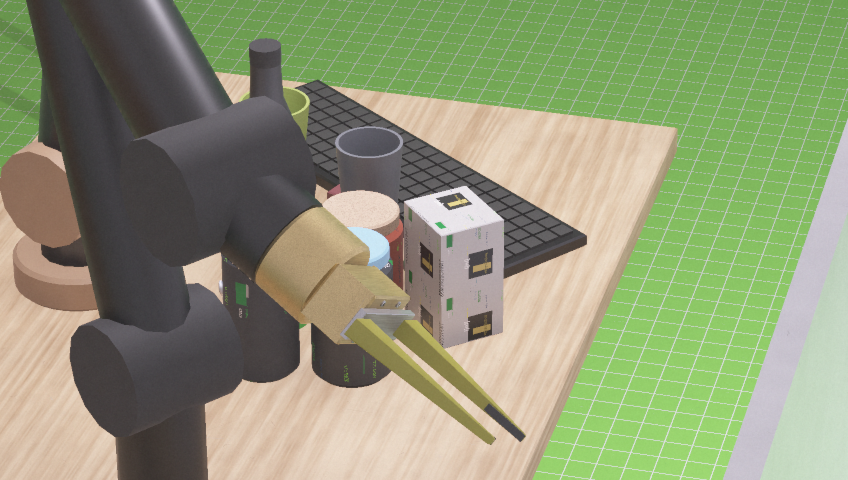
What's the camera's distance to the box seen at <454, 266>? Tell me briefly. Depth: 2.87 m.
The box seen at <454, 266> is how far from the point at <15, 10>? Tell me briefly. 2.26 m or so.
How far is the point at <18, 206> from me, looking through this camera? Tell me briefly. It's roughly 2.95 m from the lens.
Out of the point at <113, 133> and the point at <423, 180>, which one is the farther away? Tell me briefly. I think the point at <423, 180>.
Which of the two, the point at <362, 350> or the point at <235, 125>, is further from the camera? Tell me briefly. The point at <362, 350> is the more distant one.
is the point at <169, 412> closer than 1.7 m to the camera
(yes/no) No.
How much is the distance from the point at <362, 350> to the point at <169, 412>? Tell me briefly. Approximately 0.35 m.
